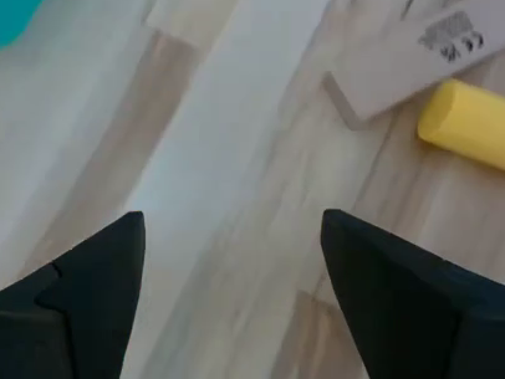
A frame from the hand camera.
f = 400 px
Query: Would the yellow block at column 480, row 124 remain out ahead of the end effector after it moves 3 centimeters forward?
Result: yes
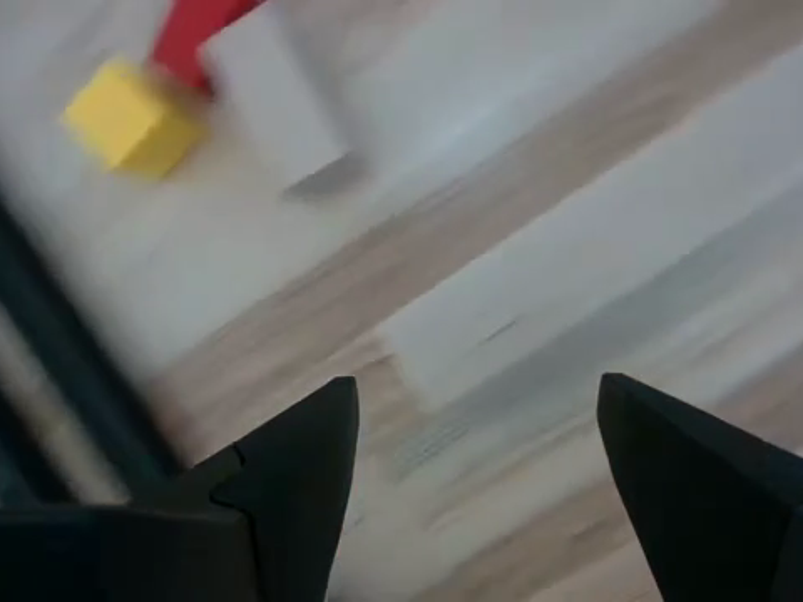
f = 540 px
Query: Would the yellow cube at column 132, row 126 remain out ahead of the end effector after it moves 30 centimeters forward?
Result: no
